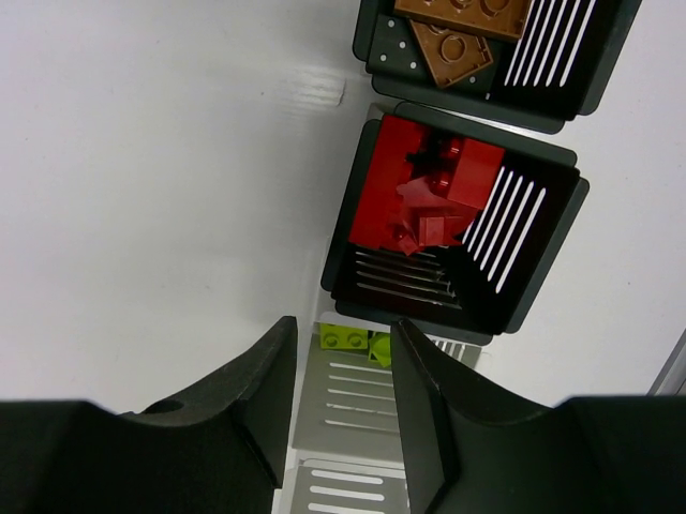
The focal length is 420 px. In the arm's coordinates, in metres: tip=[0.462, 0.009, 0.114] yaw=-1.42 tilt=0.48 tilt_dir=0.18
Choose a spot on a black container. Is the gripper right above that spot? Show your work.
Black container: at (549, 77)
Where the gripper would land: (344, 287)
Offset right in the image ≈ 0.082 m
Offset up in the image ≈ 0.083 m
Image right, in the arm's axes = (cos(yaw), sin(yaw)) = (cos(-1.42), sin(-1.42)) = (0.150, -0.989)
Image up, in the arm's axes = (-sin(yaw), cos(yaw)) = (0.989, 0.150)
Move = offset right × image right + offset up × image up = 0.082 × (0.150, -0.989) + 0.083 × (0.989, 0.150) = (0.094, -0.069) m
New position = tip + move = (0.462, 0.009) + (0.094, -0.069) = (0.556, -0.060) m
Length of the move = √(0.094² + (-0.069)²) = 0.117 m
Lined up (within 0.02 m)? 0.117 ≥ 0.02, so no
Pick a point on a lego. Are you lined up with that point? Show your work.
Lego: at (453, 54)
Where the gripper would land: (344, 287)
Offset right in the image ≈ 0.057 m
Offset up in the image ≈ 0.096 m
Image right, in the arm's axes = (cos(yaw), sin(yaw)) = (cos(-1.42), sin(-1.42)) = (0.150, -0.989)
Image up, in the arm's axes = (-sin(yaw), cos(yaw)) = (0.989, 0.150)
Move = offset right × image right + offset up × image up = 0.057 × (0.150, -0.989) + 0.096 × (0.989, 0.150) = (0.103, -0.042) m
New position = tip + move = (0.462, 0.009) + (0.103, -0.042) = (0.565, -0.033) m
Length of the move = √(0.103² + (-0.042)²) = 0.111 m
Lined up (within 0.02 m)? 0.111 ≥ 0.02, so no
